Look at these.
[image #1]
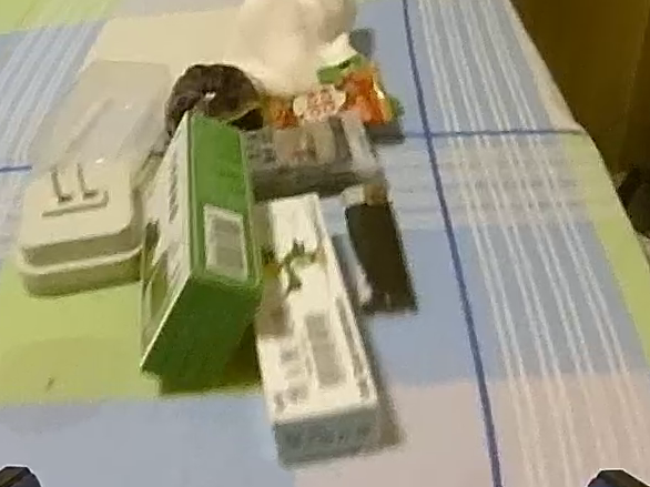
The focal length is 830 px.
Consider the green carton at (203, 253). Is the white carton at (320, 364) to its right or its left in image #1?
right
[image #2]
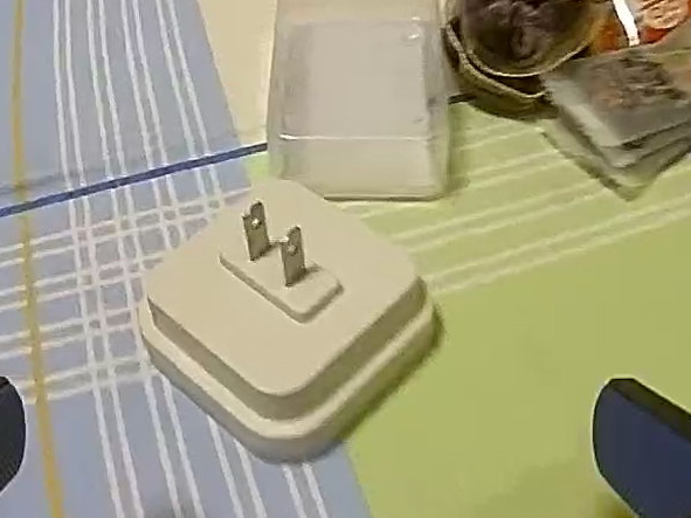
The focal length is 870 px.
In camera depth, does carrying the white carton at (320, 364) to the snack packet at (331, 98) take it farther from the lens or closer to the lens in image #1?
farther
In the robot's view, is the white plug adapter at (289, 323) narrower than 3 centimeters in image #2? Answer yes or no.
No.
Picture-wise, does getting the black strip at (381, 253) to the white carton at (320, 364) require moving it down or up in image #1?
down
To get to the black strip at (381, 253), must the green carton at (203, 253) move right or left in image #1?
right
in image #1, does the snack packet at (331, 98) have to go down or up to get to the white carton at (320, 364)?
down
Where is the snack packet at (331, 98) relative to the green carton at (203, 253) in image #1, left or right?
right
